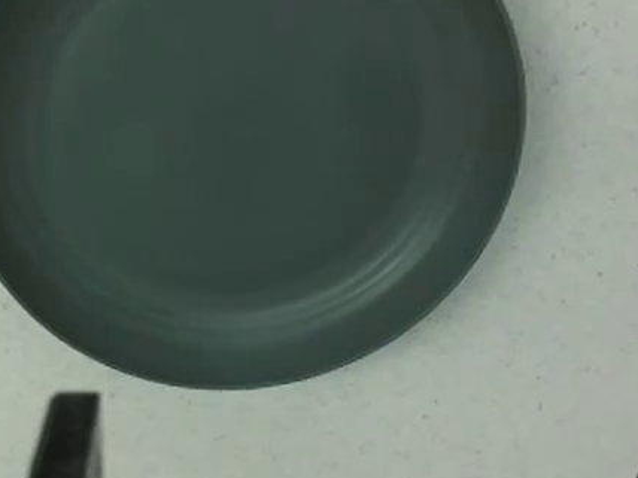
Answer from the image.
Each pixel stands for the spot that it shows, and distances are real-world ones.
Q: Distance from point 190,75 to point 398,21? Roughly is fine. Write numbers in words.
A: Ten centimetres.
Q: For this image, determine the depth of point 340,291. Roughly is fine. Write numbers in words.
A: Fifty-five centimetres.
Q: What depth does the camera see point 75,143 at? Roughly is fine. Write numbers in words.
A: Fifty centimetres.
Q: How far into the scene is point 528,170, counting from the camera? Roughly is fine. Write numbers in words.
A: Fifty-five centimetres.
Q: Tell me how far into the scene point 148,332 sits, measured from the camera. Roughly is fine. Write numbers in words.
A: Fifty-three centimetres.
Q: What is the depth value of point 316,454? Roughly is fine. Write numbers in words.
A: Sixty-one centimetres.
